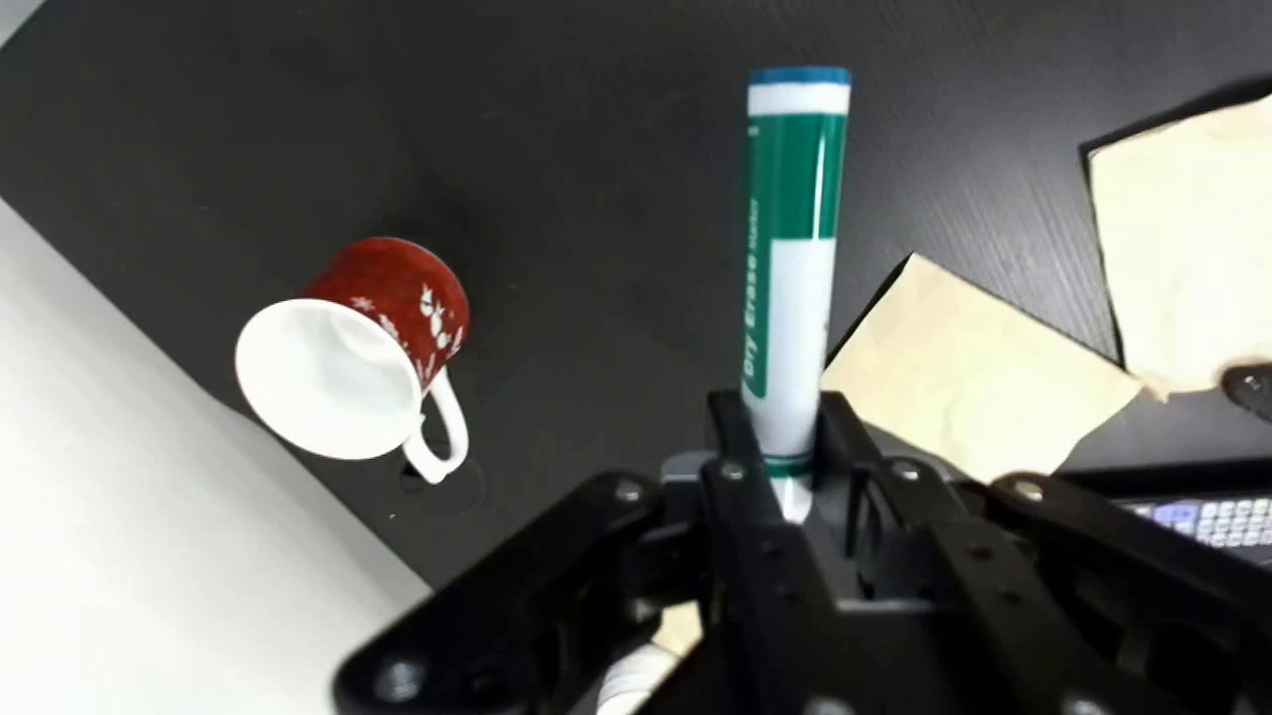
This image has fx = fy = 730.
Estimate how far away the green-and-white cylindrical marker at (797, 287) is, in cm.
14.4
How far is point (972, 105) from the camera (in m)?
0.373
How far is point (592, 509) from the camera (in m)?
0.114
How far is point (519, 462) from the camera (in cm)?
50.2
